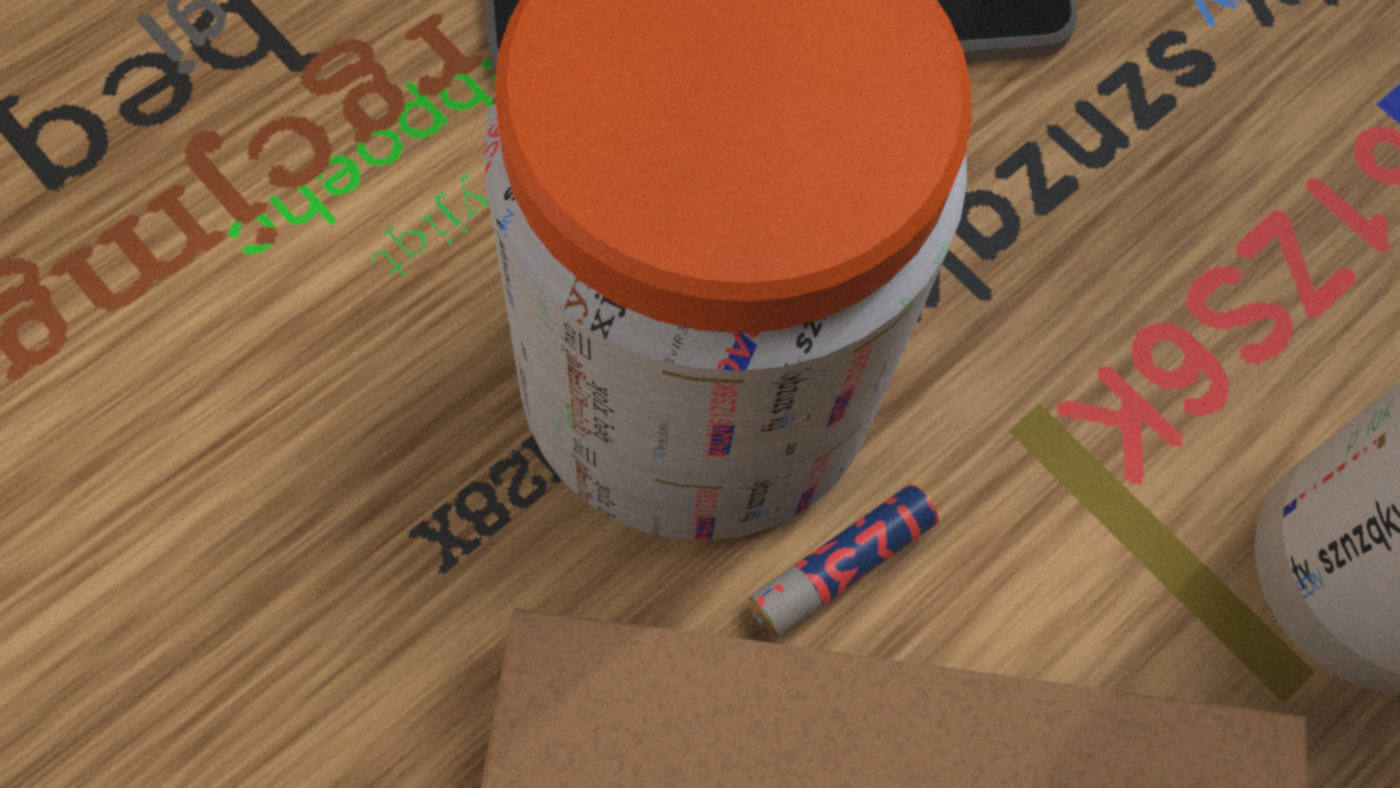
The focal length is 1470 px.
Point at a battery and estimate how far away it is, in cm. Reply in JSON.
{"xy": [843, 561], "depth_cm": 30.6}
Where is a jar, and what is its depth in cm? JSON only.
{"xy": [719, 239], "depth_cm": 21.3}
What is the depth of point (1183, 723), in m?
0.276
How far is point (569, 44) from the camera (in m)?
0.224
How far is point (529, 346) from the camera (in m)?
0.262
